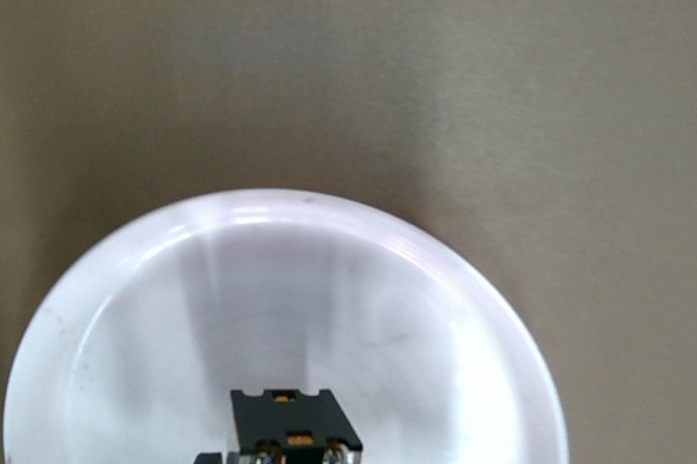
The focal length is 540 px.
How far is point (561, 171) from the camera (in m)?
0.168
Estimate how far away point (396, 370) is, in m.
0.184
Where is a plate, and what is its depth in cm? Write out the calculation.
Pixel: (252, 291)
Endpoints: (13, 365), (546, 369)
Span in the image = sqrt((546 - 13)**2 + (369 - 365)**2) = 533 px
Actual span ~ 17.2 cm
Depth = focal length * actual span / span in the image = 540 * 17.2 / 533 = 17.4 cm
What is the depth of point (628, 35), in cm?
15.9
